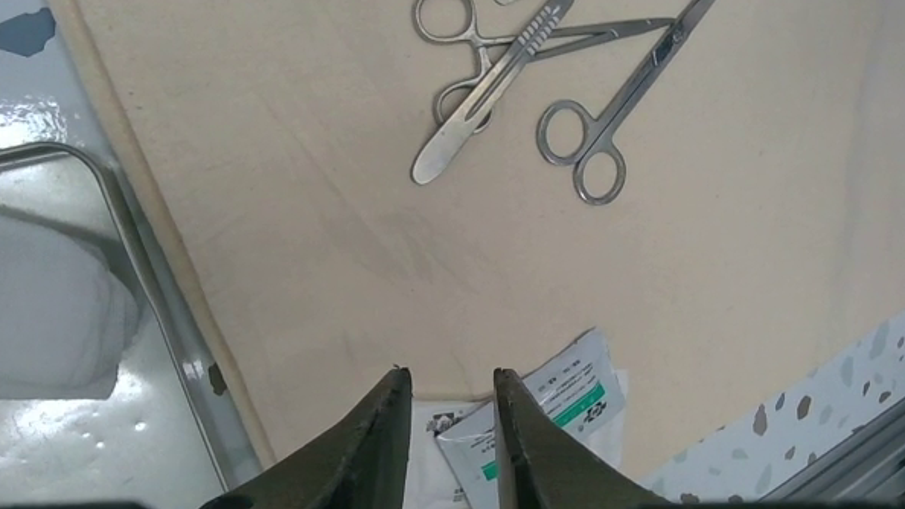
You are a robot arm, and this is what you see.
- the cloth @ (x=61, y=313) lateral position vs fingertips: left: 12 cm
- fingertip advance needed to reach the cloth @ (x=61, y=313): 3 cm
